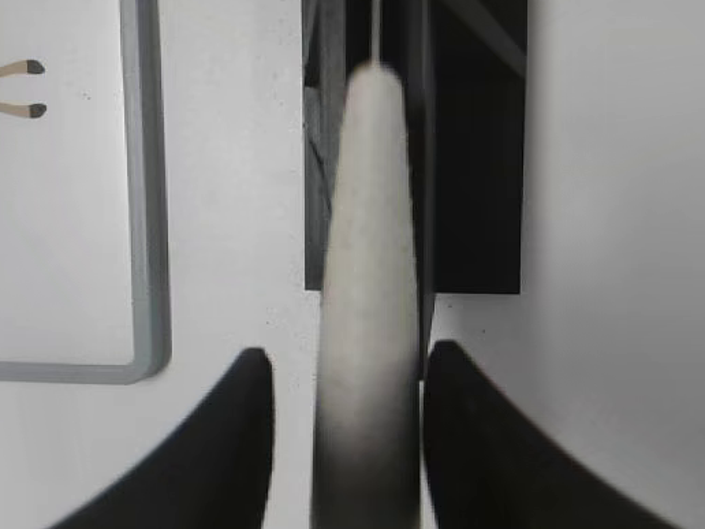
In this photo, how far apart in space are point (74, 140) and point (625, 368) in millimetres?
219

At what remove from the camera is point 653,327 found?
9.39 inches

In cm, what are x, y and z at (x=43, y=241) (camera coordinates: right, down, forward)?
(-11.9, -0.9, 26.0)

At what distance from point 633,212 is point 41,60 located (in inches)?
8.70

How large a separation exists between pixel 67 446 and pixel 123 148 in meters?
0.124

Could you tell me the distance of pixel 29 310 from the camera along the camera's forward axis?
265 mm

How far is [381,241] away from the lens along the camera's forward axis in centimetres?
9.9

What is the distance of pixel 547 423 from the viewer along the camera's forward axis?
0.248 meters

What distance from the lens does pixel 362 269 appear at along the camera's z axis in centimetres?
9.8

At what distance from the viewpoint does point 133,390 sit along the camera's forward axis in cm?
26.9

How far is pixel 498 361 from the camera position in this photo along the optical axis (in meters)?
0.248

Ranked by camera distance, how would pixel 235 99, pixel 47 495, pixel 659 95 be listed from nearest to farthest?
pixel 659 95 → pixel 235 99 → pixel 47 495

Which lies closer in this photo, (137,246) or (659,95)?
(659,95)

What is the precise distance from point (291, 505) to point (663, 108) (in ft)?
0.654

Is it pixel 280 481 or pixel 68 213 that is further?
pixel 68 213

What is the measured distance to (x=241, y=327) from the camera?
0.854 feet

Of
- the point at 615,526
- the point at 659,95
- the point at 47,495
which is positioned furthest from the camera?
the point at 47,495

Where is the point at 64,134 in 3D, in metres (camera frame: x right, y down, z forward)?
(-0.108, -0.049, 0.253)

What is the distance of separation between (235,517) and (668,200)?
20.7cm

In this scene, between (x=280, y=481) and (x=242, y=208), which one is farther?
(x=242, y=208)

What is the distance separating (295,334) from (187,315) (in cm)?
4.3

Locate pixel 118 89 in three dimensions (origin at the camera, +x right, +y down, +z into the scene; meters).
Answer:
(-0.086, -0.064, 0.248)

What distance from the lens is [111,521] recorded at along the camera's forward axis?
71mm
